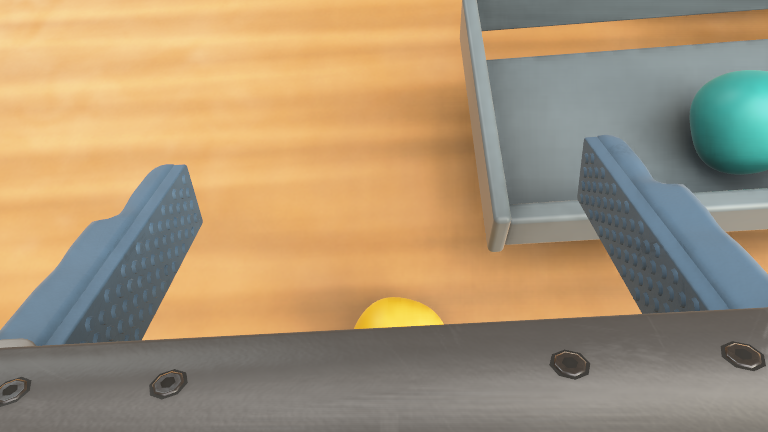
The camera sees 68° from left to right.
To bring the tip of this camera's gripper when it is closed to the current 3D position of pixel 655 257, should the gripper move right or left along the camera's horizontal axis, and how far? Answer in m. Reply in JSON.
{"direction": "right", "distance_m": 0.055}

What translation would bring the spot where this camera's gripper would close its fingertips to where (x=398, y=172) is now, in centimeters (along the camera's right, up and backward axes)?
(0.7, 1.2, -12.2)

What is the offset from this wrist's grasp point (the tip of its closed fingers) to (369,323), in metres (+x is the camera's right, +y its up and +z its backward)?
(-0.006, -0.050, -0.048)

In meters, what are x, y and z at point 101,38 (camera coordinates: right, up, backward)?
(-0.172, 0.108, -0.346)

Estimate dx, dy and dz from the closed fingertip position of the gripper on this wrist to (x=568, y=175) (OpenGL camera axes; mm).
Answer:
(74, 6, -64)

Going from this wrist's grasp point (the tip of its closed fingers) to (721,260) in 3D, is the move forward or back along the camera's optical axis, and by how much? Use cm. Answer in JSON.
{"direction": "back", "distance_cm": 6.0}

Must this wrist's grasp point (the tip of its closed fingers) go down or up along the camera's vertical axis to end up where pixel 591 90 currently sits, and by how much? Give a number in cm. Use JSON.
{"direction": "up", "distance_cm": 4.5}

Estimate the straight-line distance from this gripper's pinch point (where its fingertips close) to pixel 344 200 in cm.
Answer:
11.8

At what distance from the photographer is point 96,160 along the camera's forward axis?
0.30m

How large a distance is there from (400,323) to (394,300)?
0.040 feet

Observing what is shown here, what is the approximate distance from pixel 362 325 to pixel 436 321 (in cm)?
2.9

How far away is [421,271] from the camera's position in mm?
259

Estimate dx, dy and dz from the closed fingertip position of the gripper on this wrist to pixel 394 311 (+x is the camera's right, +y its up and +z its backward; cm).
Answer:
(0.4, -4.6, -4.9)

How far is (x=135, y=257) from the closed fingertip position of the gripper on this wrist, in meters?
0.07

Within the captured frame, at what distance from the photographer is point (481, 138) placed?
0.21m

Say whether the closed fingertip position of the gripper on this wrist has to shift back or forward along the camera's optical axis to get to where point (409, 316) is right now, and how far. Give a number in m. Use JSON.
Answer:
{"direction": "forward", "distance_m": 0.049}

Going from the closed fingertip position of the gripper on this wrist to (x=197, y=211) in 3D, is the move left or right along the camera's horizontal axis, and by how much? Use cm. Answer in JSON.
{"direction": "left", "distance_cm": 5.5}

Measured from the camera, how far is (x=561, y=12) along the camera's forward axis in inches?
10.12

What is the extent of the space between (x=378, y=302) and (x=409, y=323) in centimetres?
1.6

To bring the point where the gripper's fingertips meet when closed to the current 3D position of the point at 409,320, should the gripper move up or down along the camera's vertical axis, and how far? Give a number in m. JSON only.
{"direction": "down", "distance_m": 0.049}
